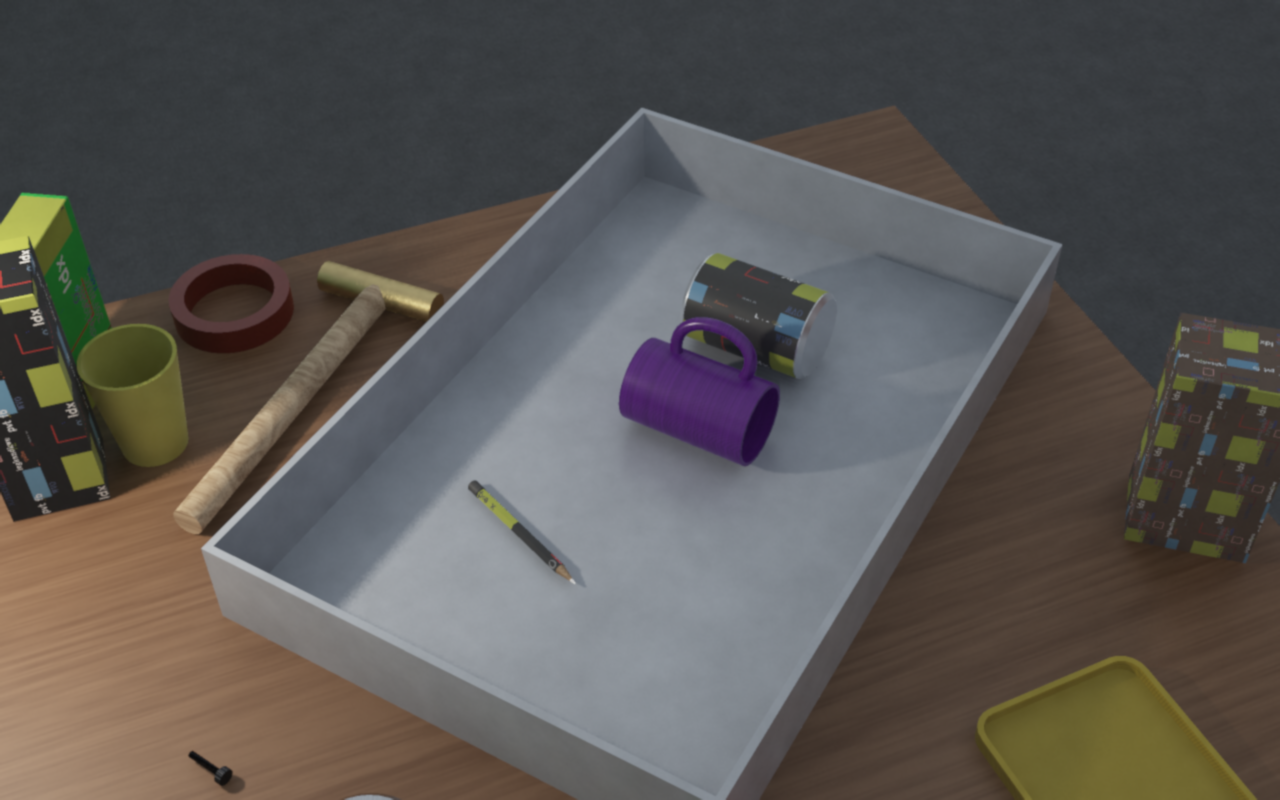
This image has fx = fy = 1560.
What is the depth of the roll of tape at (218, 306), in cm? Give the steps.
Actual size ~ 9.9 cm
Opposite edges: (173, 318), (290, 289)
Apparent size = sqrt((290 - 173)**2 + (318 - 289)**2) = 121 px
Depth = focal length * actual size / apparent size = 1560 * 9.9 / 121 = 127.6 cm
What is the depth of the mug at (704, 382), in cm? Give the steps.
Actual size ~ 12.2 cm
Opposite edges: (635, 354), (777, 412)
Apparent size = sqrt((777 - 635)**2 + (412 - 354)**2) = 153 px
Depth = focal length * actual size / apparent size = 1560 * 12.2 / 153 = 124.4 cm
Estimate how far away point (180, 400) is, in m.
1.201
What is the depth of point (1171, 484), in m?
1.108
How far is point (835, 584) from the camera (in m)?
1.129
